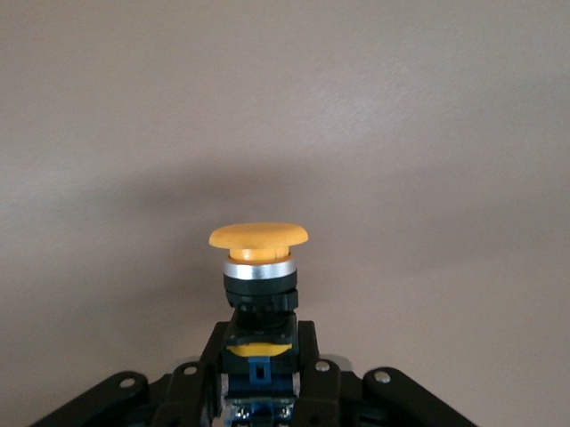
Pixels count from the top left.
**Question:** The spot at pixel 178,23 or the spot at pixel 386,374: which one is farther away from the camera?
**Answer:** spot at pixel 178,23

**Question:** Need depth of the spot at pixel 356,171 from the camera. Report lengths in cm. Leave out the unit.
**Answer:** 25.7

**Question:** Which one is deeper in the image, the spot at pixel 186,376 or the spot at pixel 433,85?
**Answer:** spot at pixel 433,85

